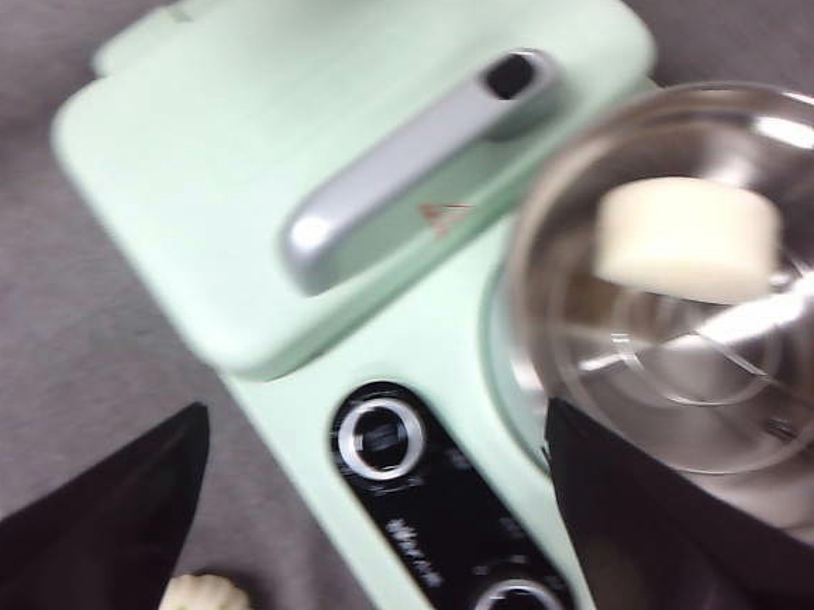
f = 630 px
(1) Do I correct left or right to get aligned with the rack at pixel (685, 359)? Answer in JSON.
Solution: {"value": "right"}
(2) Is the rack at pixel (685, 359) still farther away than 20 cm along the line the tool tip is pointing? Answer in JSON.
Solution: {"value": false}
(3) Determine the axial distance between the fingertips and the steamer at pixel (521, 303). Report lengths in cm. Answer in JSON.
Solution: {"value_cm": 8.9}
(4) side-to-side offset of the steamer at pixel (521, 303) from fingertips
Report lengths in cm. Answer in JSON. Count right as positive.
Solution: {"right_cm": 4.8}
